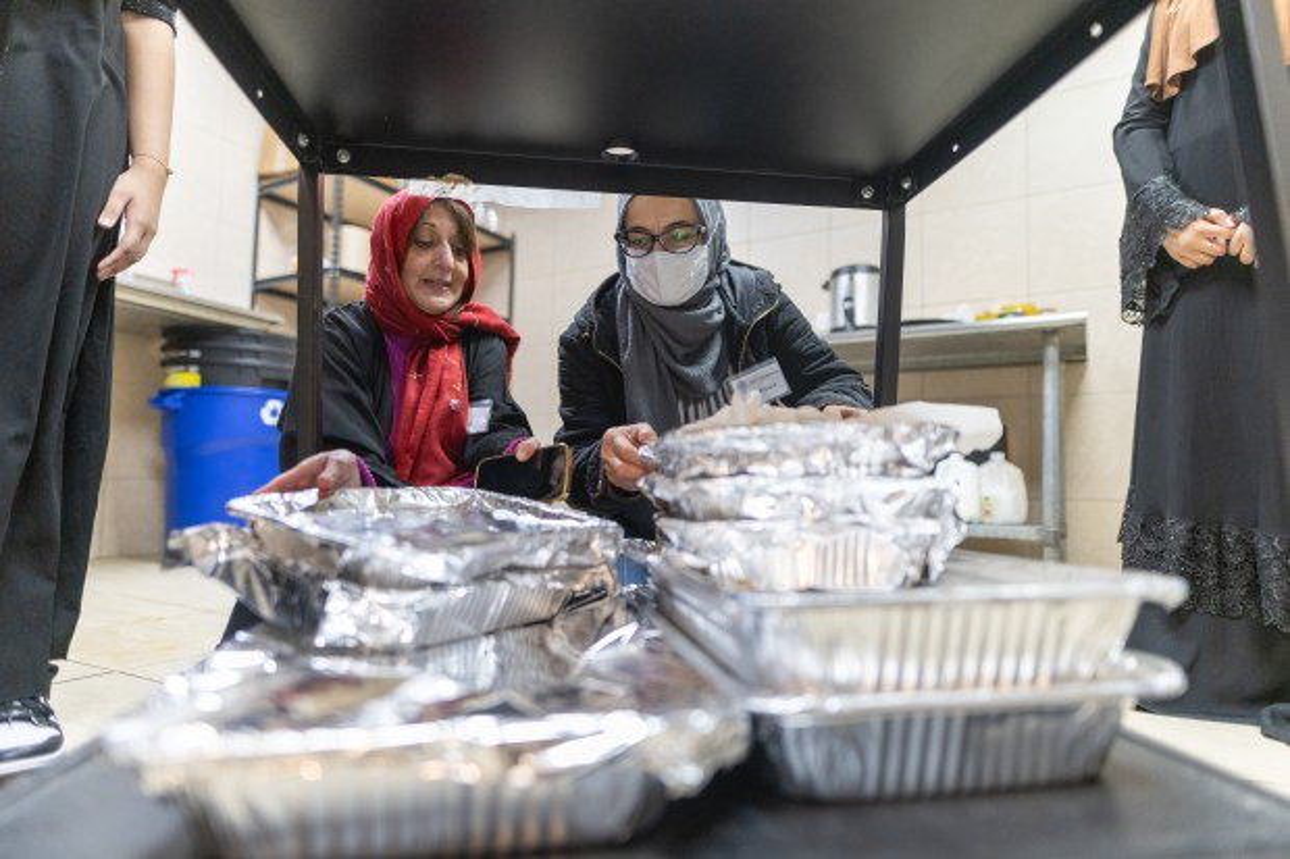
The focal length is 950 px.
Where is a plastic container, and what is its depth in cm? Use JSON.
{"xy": [215, 448], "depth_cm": 272.2}
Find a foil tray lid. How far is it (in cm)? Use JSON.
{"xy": [442, 712], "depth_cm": 56.6}
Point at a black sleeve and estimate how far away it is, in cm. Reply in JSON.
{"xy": [1149, 200], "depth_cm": 139.6}
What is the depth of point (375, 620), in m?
0.704
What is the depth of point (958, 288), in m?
2.839
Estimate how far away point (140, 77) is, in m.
1.156
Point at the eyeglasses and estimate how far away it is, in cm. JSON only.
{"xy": [664, 240], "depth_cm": 145.7}
